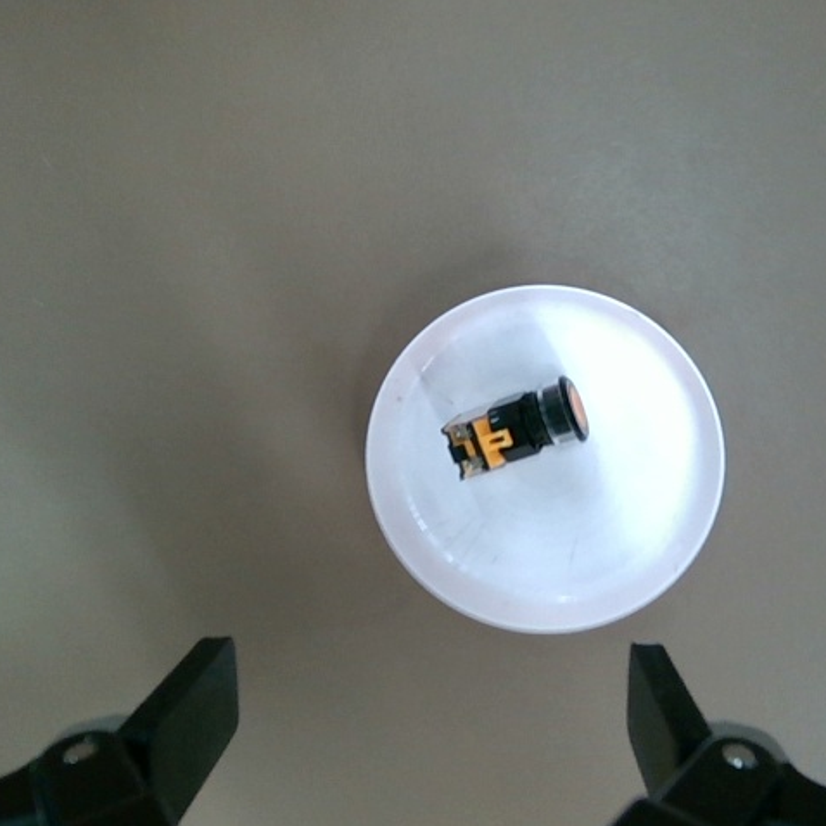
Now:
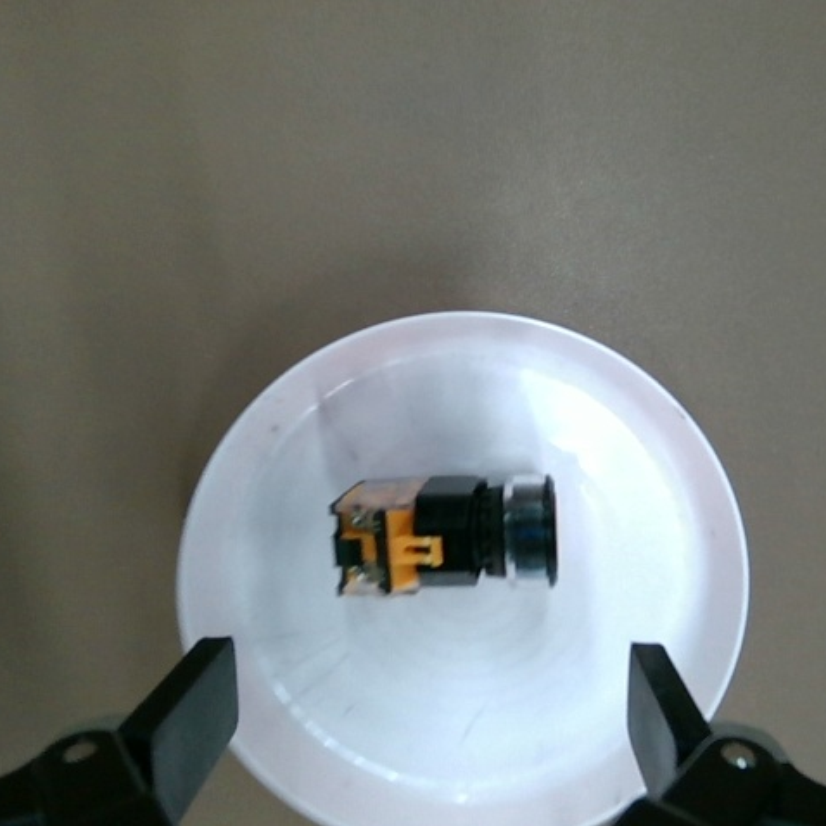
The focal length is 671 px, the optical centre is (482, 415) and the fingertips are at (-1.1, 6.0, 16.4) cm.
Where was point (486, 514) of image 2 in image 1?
[530, 409]
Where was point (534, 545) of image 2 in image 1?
[561, 418]
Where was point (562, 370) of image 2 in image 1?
[560, 311]
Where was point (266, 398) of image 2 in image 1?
[388, 381]
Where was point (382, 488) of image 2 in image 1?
[470, 413]
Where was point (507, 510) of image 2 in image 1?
[540, 404]
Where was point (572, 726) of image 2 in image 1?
[637, 535]
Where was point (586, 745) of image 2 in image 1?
[650, 546]
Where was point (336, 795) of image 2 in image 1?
[502, 611]
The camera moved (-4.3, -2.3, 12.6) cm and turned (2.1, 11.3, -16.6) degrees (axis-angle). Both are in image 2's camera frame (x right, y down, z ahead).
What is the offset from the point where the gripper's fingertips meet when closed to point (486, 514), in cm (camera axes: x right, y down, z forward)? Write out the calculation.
In image 1: (530, 409)
Lens distortion: small
Corrected for the turn = (530, 409) rotated by (-2.1, -11.3, 16.6) degrees = (395, 428)
Disparity in x = 395 - 486 = -91 px
Pixels from centre = 395 - 482 = -87 px
Depth = (focal length × move right - pixels from centre × move ahead) / disparity = (671 × (-4.3) - (-87) × 12.6) / (-91) = (-2885.3 - (-1096.2)) / (-91) = -1789.1 / (-91) = 19.7 cm
Right of the camera = (x - centre x) × depth / focal length = (486 - 482) × 19.7 / 671 = 0.1 cm
Down from the camera = (y - centre y) × depth / focal length = (514 - 415) × 19.7 / 671 = 2.9 cm
Offset = (right, down, depth) - fingertips = (0.1, 2.9, 19.7) - (-1.1, 6.0, 16.4) = (1.2, -3.1, 3.3) cm
Between the fingers? no
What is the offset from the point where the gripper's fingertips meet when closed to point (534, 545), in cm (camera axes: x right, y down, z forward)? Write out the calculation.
In image 1: (561, 418)
Lens distortion: small
Corrected for the turn = (561, 418) rotated by (-2.1, -11.3, 16.6) degrees = (422, 446)
Disparity in x = 422 - 534 = -112 px
Pixels from centre = 422 - 482 = -60 px
Depth = (focal length × move right - pixels from centre × move ahead) / disparity = (671 × (-4.3) - (-60) × 12.6) / (-112) = (-2885.3 - (-756)) / (-112) = -2129.3 / (-112) = 19.0 cm
Right of the camera = (x - centre x) × depth / focal length = (534 - 482) × 19.0 / 671 = 1.5 cm
Down from the camera = (y - centre y) × depth / focal length = (545 - 415) × 19.0 / 671 = 3.7 cm
Offset = (right, down, depth) - fingertips = (1.5, 3.7, 19.0) - (-1.1, 6.0, 16.4) = (2.6, -2.3, 2.6) cm
Between the fingers? no
